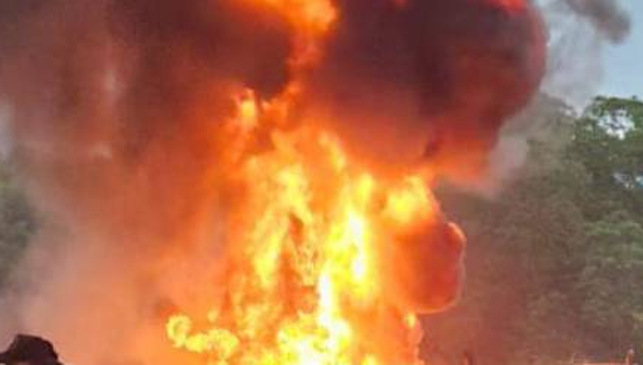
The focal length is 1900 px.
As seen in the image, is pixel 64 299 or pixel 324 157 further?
pixel 64 299

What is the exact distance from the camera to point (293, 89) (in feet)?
116

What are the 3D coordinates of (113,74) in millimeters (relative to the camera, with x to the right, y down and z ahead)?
(-4160, -2156, 38225)

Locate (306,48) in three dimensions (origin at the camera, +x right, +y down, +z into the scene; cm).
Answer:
(-28, -252, 3567)

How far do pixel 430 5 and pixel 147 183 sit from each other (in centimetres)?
717

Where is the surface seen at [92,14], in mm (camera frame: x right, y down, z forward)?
(-4453, -3278, 37240)

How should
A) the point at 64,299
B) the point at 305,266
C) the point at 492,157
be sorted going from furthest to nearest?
1. the point at 64,299
2. the point at 492,157
3. the point at 305,266

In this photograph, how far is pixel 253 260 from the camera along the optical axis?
34.8m

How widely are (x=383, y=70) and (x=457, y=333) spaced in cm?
3255

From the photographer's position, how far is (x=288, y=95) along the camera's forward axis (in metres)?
35.4

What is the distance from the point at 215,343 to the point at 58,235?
24.4 m

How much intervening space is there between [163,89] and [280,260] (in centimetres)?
449

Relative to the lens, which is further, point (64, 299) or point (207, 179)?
point (64, 299)

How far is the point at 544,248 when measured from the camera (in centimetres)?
6873

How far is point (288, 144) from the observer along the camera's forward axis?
35.3 metres

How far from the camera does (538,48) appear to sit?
126 feet

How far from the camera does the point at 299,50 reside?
35.7 meters

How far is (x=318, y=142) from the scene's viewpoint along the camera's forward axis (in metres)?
35.2

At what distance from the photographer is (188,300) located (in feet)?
128

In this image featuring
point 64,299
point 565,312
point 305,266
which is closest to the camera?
point 305,266

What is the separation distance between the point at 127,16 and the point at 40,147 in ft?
15.7

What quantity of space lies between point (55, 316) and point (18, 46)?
18.6 metres

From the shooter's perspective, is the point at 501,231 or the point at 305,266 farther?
the point at 501,231
